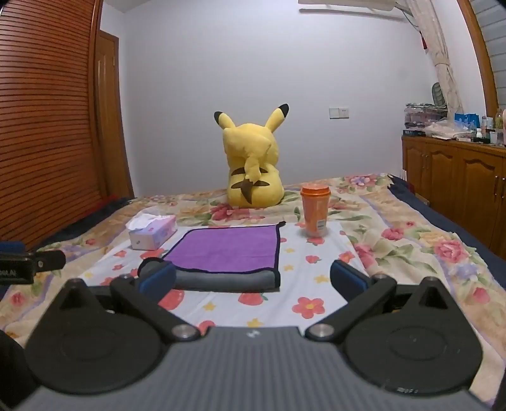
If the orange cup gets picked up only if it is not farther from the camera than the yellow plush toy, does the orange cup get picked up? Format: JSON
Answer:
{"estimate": "yes"}
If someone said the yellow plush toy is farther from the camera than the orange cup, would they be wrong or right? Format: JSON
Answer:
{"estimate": "right"}
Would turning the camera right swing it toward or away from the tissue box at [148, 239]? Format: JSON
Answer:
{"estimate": "away from"}
